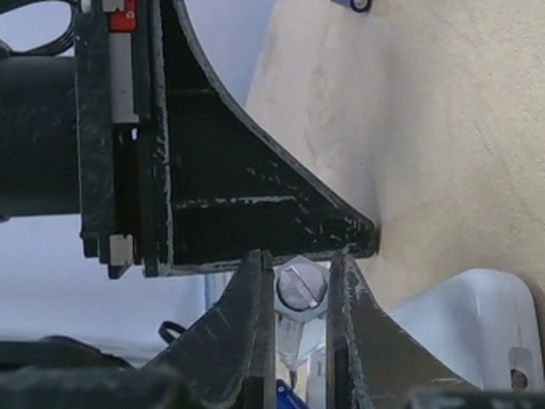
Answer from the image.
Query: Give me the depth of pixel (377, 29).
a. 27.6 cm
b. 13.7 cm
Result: a. 27.6 cm
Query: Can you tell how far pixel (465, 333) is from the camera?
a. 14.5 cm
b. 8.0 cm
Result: a. 14.5 cm
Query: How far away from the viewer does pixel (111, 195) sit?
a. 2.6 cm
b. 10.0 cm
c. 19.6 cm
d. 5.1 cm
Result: c. 19.6 cm
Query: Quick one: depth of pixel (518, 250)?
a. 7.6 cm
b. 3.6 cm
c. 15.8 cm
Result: c. 15.8 cm
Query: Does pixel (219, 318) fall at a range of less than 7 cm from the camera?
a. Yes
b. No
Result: b. No
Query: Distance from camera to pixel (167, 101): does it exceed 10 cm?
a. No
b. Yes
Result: b. Yes
